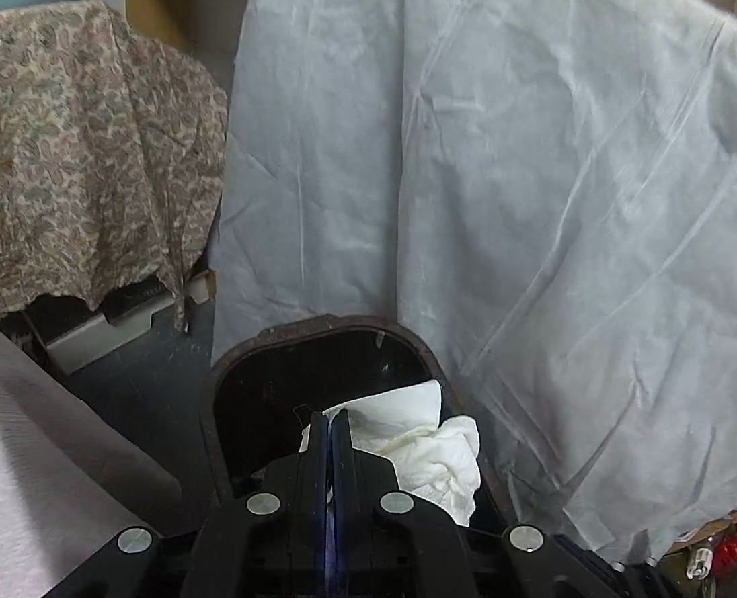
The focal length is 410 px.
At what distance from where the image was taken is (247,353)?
1.147ft

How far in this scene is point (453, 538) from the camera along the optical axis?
0.07 metres

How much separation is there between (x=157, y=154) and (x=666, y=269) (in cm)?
73.0

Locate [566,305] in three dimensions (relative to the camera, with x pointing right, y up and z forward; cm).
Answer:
(14.1, -0.3, 27.0)

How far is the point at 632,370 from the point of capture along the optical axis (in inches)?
9.56

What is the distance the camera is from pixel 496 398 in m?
0.35

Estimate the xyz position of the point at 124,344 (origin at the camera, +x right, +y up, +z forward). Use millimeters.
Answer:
(-605, -109, 895)

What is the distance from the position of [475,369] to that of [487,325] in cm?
4.9

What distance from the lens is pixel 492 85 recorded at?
26.3cm

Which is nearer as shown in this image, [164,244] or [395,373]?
[395,373]

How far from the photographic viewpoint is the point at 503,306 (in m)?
0.32

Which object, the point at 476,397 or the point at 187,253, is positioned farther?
the point at 187,253

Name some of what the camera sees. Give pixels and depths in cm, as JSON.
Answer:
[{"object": "patterned cloth", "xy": [60, 148], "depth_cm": 46.6}, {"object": "dark brown trash bin", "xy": [220, 377], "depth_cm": 32.8}, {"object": "white sheet", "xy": [530, 170], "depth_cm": 26.5}, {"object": "white tissue", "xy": [436, 451], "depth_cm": 14.8}]

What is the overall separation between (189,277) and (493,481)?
30.85 inches

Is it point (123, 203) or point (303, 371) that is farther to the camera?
point (123, 203)

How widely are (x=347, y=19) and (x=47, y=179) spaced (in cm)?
50.8

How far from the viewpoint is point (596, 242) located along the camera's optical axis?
0.804ft

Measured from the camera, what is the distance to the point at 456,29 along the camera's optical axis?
263 millimetres
